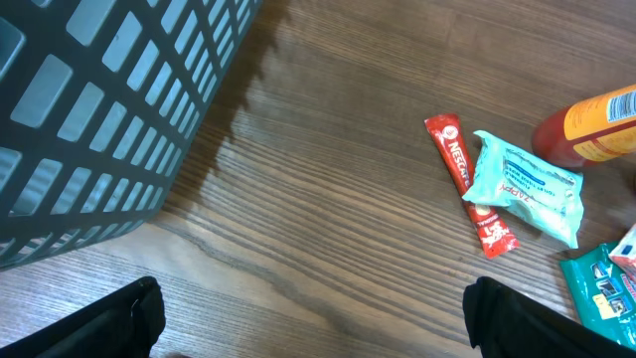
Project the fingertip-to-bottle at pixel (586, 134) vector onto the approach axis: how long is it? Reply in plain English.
The remaining forward travel before the fingers are even with the bottle at pixel (586, 134) is 8.0 inches.
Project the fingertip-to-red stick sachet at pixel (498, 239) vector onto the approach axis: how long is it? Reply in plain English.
The remaining forward travel before the fingers are even with the red stick sachet at pixel (498, 239) is 7.4 inches.
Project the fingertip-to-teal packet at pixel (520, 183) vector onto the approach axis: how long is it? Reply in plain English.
The remaining forward travel before the fingers are even with the teal packet at pixel (520, 183) is 7.9 inches.
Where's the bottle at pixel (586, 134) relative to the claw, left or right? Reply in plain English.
In this image, the bottle at pixel (586, 134) sits on the gripper's right.
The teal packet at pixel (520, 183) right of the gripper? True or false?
true
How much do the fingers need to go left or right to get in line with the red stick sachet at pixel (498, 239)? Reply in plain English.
Laterally, the red stick sachet at pixel (498, 239) lies away from the gripper tips by 7.0 inches to the right.
